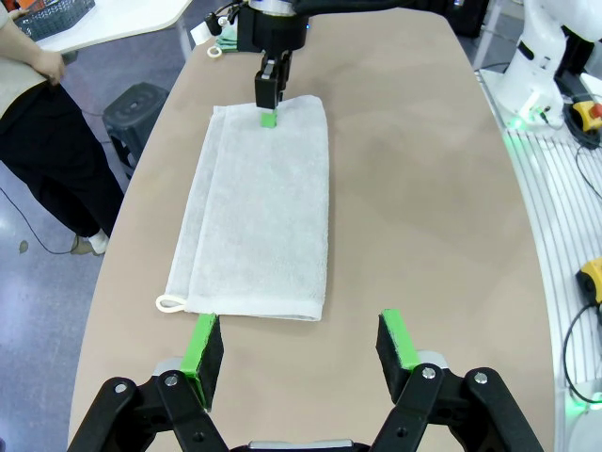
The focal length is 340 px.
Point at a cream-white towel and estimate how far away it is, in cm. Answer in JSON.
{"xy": [260, 213], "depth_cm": 43.3}
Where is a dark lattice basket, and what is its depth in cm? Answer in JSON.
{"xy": [57, 17], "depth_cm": 77.9}
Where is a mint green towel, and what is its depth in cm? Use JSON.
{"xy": [226, 40], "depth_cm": 62.6}
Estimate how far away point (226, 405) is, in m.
0.323
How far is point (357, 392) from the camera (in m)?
0.327
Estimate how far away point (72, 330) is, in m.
1.191
